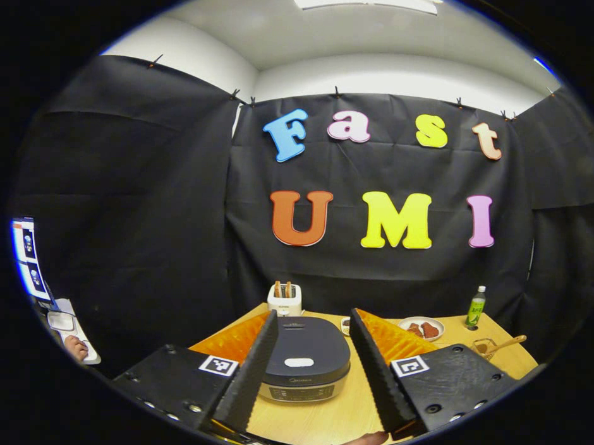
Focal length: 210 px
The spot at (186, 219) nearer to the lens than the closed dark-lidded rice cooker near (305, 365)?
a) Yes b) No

b

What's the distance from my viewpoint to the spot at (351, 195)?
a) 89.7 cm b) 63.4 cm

a

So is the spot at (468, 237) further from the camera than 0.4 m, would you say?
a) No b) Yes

b

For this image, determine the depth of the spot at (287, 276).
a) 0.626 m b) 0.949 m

b

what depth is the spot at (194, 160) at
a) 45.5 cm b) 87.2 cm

b

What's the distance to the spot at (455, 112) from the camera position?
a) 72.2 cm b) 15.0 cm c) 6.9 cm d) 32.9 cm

a

